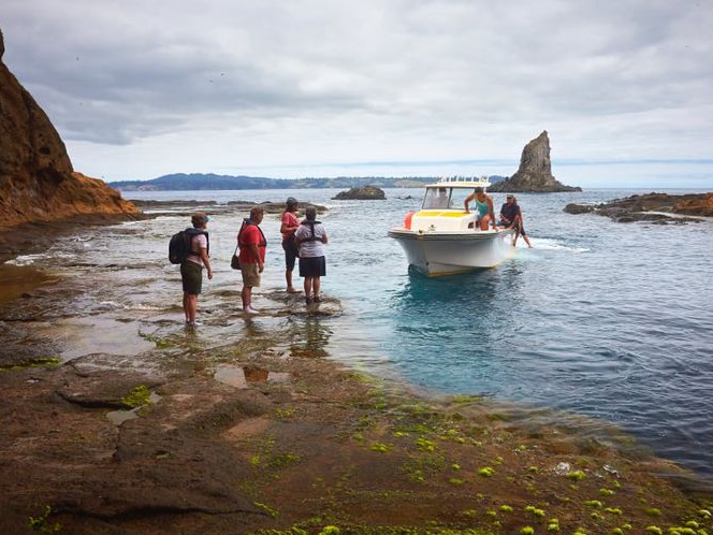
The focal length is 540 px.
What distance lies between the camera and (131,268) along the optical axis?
1949cm

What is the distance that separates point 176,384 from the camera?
7.31m

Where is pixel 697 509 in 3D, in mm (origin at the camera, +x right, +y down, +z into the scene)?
(3155, 2241, 4869)

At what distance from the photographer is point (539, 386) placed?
26.9 feet

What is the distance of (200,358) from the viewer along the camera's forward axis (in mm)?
8769

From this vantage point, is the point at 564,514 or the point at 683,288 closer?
the point at 564,514

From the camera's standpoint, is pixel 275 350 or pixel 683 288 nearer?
pixel 275 350

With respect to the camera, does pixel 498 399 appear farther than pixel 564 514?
Yes

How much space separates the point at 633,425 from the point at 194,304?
800cm

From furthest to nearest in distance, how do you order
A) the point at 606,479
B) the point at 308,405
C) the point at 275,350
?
1. the point at 275,350
2. the point at 308,405
3. the point at 606,479

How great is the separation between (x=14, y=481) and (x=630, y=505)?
5196 mm

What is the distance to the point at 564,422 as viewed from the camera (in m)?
6.82

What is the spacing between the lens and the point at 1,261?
20301 mm

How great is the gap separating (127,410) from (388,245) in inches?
975

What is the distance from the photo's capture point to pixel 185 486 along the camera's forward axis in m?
4.43

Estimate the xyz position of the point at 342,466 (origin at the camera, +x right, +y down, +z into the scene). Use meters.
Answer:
(-0.14, 1.90, 5.13)

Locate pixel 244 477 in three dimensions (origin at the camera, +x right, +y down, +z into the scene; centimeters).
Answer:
(-99, 186, 480)

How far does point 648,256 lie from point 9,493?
26222mm

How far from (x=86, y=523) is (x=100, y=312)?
9.12m

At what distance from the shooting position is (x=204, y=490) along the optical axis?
438 centimetres

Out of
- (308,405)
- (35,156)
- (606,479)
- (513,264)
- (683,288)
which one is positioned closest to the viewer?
(606,479)

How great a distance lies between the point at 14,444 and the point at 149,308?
302 inches

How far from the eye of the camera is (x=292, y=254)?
14282 millimetres
